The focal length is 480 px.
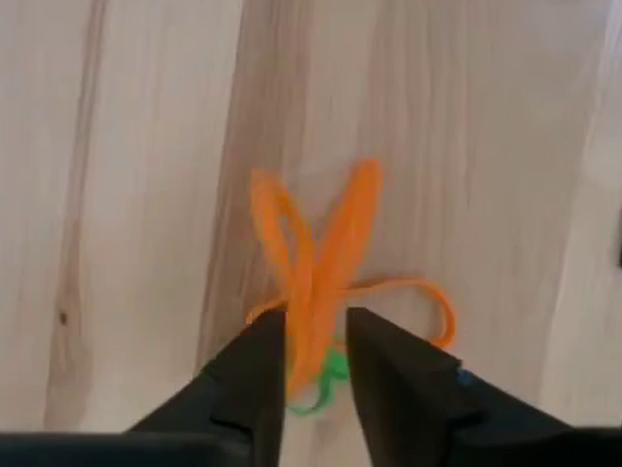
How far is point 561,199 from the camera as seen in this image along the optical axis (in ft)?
0.649

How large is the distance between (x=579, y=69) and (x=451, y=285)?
0.318 ft

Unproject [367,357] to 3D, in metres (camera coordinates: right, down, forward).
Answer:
(0.010, 0.022, 0.087)

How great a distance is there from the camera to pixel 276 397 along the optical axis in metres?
0.080

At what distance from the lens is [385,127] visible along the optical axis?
0.175 m

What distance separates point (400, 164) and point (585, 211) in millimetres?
82

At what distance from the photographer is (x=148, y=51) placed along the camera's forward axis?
0.493ft

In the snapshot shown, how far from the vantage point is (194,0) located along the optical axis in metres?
0.153

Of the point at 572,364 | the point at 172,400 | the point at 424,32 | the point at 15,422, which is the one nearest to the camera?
the point at 172,400

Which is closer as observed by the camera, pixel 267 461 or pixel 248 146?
pixel 267 461

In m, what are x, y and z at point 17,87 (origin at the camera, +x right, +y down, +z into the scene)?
(-0.089, -0.045, 0.140)

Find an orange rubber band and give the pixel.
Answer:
(311,267)

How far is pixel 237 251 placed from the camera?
6.40 inches

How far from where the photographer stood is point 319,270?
16.9 centimetres

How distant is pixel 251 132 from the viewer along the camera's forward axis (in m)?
0.161

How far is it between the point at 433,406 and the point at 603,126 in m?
0.181

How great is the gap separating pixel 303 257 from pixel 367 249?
2.4 cm

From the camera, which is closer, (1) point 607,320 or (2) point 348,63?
(2) point 348,63
